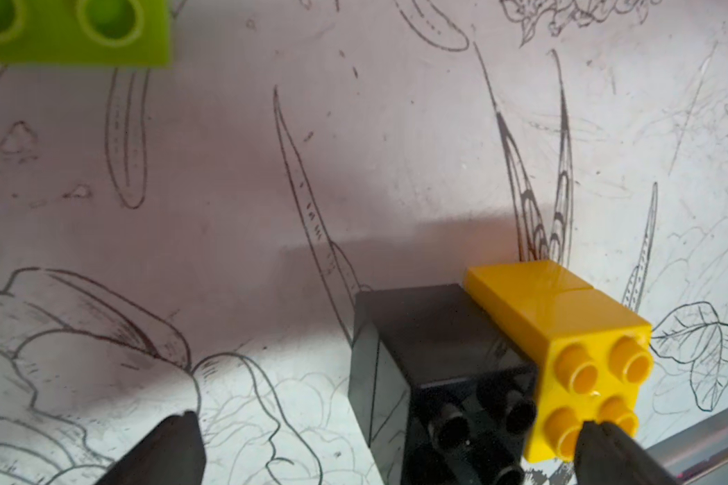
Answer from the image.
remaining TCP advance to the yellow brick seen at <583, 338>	1.9 cm.
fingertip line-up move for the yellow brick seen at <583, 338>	4.3 cm right, 0.9 cm up.
